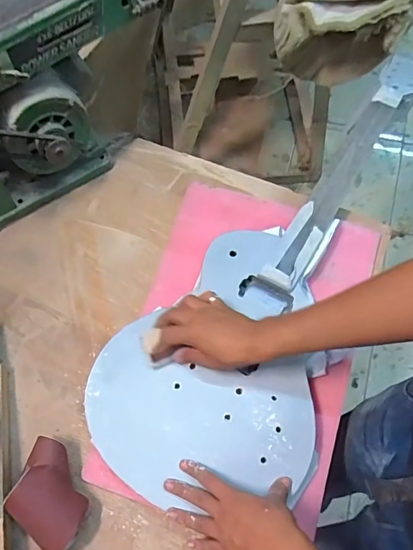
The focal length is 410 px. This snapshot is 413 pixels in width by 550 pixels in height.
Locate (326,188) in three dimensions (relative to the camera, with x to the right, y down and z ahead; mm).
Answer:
(190, -132, 731)

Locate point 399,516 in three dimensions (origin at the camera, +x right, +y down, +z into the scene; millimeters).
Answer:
(219, 279, 459)

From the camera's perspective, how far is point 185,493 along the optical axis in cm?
49.2

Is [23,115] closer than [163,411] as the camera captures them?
No

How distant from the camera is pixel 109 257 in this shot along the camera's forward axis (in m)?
0.71

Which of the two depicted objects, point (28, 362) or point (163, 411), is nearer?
point (163, 411)

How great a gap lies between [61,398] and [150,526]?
0.23 meters

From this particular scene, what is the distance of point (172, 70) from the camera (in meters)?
1.66

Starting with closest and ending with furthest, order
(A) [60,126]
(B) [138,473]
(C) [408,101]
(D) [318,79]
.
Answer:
1. (B) [138,473]
2. (A) [60,126]
3. (C) [408,101]
4. (D) [318,79]

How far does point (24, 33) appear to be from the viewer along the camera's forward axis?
0.55 metres

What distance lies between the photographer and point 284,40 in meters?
0.93

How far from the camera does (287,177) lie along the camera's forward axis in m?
1.67

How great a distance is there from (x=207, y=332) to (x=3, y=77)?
43.3 cm

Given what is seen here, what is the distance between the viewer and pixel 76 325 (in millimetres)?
653

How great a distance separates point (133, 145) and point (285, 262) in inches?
14.56

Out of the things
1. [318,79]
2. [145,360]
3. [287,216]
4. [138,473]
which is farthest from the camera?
[318,79]

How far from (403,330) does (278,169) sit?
1360mm

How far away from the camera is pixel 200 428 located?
53.9cm

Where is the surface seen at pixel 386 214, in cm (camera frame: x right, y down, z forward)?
(65.6, -20.4, 167.7)

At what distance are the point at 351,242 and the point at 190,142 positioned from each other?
2.784 feet

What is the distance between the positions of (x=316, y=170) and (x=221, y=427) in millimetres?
1288

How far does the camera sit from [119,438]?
1.727 ft

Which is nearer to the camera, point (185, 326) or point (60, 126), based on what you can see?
point (185, 326)
